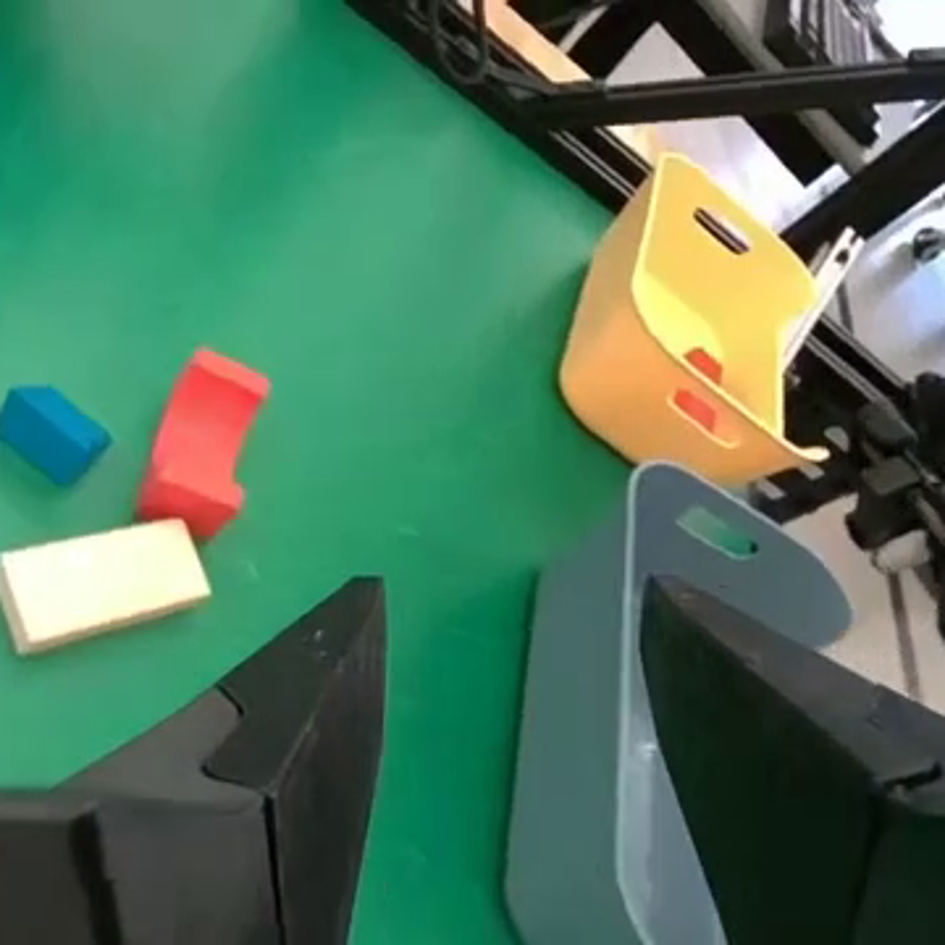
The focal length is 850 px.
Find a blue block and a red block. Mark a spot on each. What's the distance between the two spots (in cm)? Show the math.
Blue block: pixel (53, 434), depth: about 27.3 cm
Red block: pixel (203, 444), depth: about 30.9 cm
Offset in the image plane: about 3.9 cm
Depth offset = 30.9 - 27.3 = 3.6 cm
Straight-line distance = sqrt(offset in the image plane^2 + depth offset^2) = sqrt(3.9^2 + 3.6^2) = 5.3 cm
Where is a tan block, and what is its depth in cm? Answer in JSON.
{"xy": [106, 584], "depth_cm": 26.8}
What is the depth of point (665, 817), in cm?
36.6
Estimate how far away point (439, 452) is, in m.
0.397
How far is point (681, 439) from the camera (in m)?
0.440
